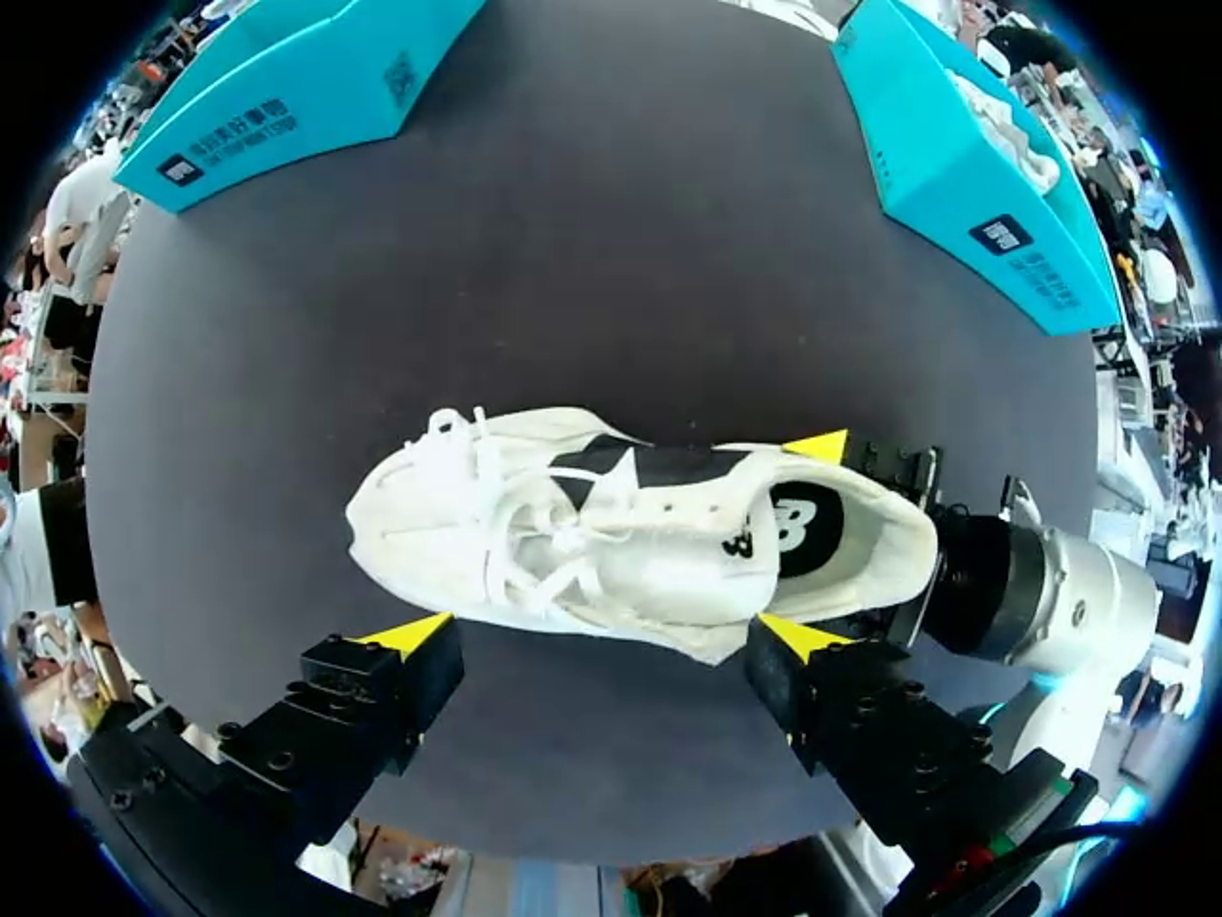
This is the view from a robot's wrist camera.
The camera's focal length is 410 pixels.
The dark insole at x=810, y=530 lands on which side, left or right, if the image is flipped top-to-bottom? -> right
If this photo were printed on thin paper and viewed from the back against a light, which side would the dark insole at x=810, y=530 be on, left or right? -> left
